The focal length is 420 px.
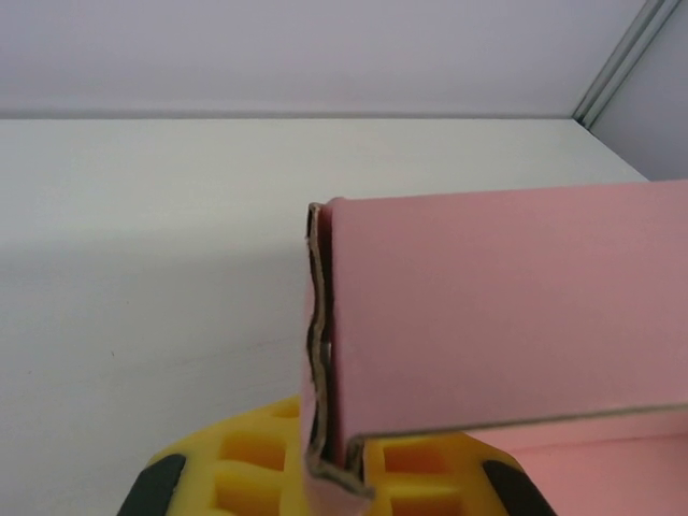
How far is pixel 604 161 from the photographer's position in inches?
22.19

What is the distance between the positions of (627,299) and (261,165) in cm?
36.0

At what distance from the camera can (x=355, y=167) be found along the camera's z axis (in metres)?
0.428

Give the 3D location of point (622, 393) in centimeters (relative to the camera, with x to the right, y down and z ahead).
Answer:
(4.3, 2.1, 6.3)

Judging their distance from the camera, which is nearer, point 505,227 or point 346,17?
point 505,227

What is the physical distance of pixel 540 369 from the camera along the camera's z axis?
0.066m

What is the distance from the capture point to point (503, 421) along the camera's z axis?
0.200ft

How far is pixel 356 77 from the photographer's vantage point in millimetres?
491

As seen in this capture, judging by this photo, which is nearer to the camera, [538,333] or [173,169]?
[538,333]

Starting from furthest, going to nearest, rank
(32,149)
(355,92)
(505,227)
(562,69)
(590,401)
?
(562,69), (355,92), (32,149), (505,227), (590,401)

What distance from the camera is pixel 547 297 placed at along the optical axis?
7.6 cm

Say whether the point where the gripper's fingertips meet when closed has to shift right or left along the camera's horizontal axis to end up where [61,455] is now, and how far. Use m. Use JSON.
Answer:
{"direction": "left", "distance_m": 0.141}

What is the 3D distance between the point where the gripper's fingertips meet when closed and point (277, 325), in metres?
0.197

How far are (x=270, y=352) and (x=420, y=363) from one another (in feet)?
0.708

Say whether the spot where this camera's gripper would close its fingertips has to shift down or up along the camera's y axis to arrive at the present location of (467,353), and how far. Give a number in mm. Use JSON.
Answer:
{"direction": "up", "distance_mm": 19}

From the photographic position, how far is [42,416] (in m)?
0.217

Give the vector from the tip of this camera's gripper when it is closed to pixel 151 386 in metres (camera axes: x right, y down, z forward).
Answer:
(-0.110, 0.039, 0.146)

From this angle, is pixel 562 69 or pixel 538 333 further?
pixel 562 69

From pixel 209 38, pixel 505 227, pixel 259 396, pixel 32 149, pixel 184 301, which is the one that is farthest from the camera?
pixel 209 38

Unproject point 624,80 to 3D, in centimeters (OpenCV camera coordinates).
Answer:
(41.2, -25.9, 60.6)

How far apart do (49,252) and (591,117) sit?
0.729 m

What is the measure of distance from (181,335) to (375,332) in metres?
0.223

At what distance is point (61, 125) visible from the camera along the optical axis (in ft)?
1.228

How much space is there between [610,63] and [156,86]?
61.6 centimetres

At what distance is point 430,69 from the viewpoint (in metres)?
0.517

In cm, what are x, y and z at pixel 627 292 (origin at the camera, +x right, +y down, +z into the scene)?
(5.3, 0.6, 7.7)

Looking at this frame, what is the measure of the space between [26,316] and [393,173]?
1.081ft
